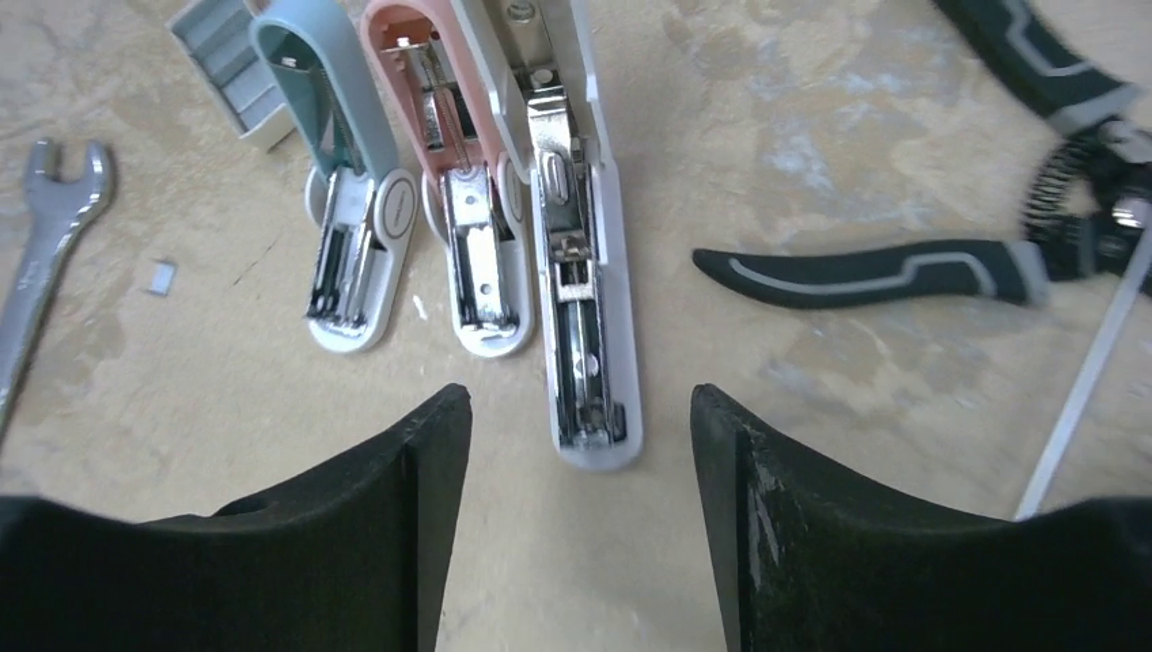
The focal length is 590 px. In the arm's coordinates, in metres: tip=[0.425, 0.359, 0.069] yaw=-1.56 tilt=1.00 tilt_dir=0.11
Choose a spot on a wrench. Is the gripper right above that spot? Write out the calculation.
Wrench: at (65, 204)
Spot straight below the gripper: (596, 395)
Gap right in the picture ≈ -0.208 m
Gap up in the picture ≈ 0.074 m
Picture right, in the arm's axes = (cos(yaw), sin(yaw)) = (cos(-1.56), sin(-1.56)) = (0.011, -1.000)
Picture up, in the arm's axes = (-sin(yaw), cos(yaw)) = (1.000, 0.011)
Move = gap right × picture right + gap up × picture up = -0.208 × (0.011, -1.000) + 0.074 × (1.000, 0.011) = (0.072, 0.209) m
Goal = tip + move = (0.425, 0.359) + (0.072, 0.209) = (0.497, 0.568) m
Distance to move = √(0.072² + 0.209²) = 0.221 m
Lined up (within 0.02 m)? 0.221 ≥ 0.02, so no
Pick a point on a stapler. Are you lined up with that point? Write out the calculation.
Stapler: at (362, 203)
Spot straight below the gripper: (596, 395)
Gap right in the picture ≈ -0.076 m
Gap up in the picture ≈ 0.063 m
Picture right, in the arm's axes = (cos(yaw), sin(yaw)) = (cos(-1.56), sin(-1.56)) = (0.011, -1.000)
Picture up, in the arm's axes = (-sin(yaw), cos(yaw)) = (1.000, 0.011)
Move = gap right × picture right + gap up × picture up = -0.076 × (0.011, -1.000) + 0.063 × (1.000, 0.011) = (0.062, 0.077) m
Goal = tip + move = (0.425, 0.359) + (0.062, 0.077) = (0.487, 0.436) m
Distance to move = √(0.062² + 0.077²) = 0.099 m
Lined up (within 0.02 m)? 0.099 ≥ 0.02, so no
